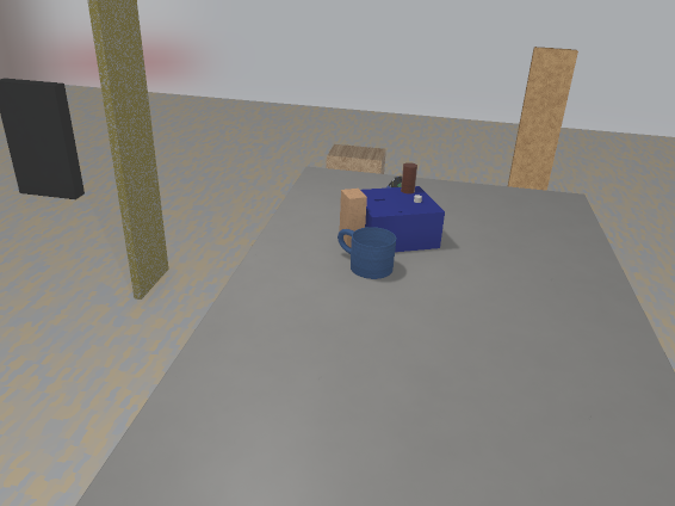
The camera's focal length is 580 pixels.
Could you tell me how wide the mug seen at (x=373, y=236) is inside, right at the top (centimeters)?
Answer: 6.9 centimeters
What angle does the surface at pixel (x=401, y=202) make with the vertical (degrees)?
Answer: 90 deg
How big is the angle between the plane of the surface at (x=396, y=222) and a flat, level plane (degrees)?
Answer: 90 deg
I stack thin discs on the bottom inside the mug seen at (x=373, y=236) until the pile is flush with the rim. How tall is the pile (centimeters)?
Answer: 5.4 centimeters
